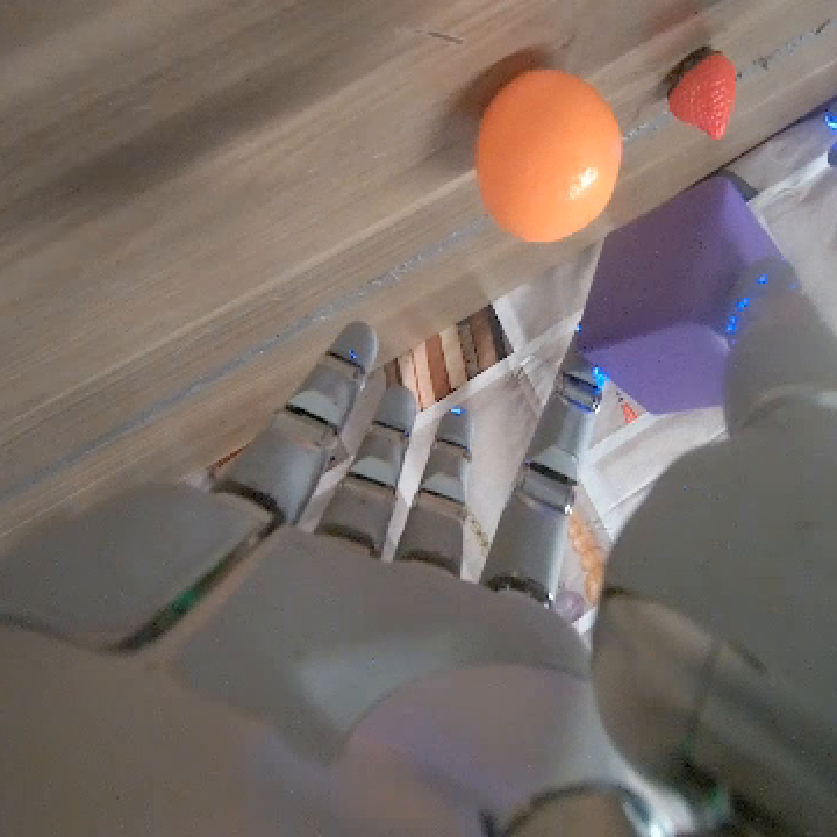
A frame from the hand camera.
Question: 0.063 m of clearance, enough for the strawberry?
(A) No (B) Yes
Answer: (B) Yes

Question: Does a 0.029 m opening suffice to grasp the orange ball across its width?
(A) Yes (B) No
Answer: (B) No

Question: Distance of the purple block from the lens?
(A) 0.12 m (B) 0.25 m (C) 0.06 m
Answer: (A) 0.12 m

